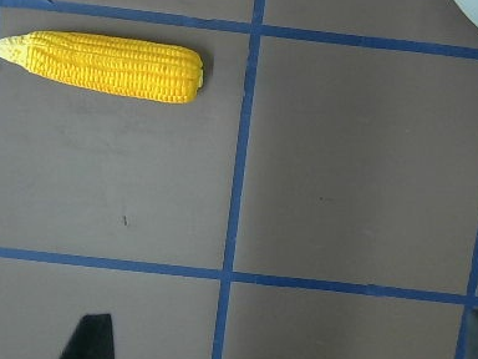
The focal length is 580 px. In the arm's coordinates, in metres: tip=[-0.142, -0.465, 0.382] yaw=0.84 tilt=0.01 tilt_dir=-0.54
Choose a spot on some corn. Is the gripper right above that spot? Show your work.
Corn: pixel (100, 62)
Going straight down, the gripper lands at: (252, 130)
Error right in the picture ≈ -0.129 m
Error up in the picture ≈ 0.066 m
Picture right, in the arm's axes = (cos(yaw), sin(yaw)) = (cos(0.84), sin(0.84)) = (0.667, 0.745)
Picture up, in the arm's axes = (-sin(yaw), cos(yaw)) = (-0.745, 0.667)
Move = error right * picture right + error up * picture up = -0.129 * (0.667, 0.745) + 0.066 * (-0.745, 0.667) = (-0.135, -0.052) m
New position = tip + move = (-0.142, -0.465) + (-0.135, -0.052) = (-0.277, -0.517) m
Distance to move = sqrt((-0.135)^2 + (-0.052)^2) = 0.145 m
Lined up (within 0.02 m)? 0.145 >= 0.02, so no
